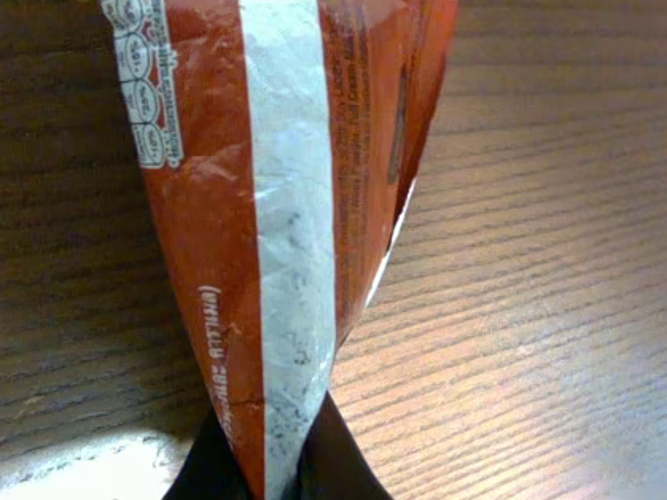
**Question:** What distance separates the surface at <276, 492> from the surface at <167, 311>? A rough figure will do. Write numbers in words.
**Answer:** three centimetres

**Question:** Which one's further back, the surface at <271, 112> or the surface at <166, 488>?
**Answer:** the surface at <166, 488>

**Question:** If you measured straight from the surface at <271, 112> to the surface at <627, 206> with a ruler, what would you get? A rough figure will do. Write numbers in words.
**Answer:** twelve centimetres

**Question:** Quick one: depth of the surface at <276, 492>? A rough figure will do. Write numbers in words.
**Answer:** seven centimetres

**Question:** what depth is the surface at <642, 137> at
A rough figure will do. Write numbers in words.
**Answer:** fourteen centimetres

